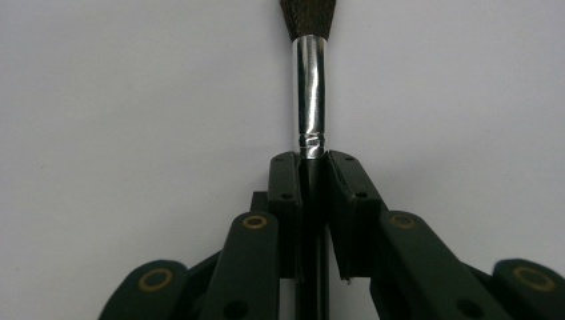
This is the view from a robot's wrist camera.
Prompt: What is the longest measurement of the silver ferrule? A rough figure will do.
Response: Approximately 4 centimetres.

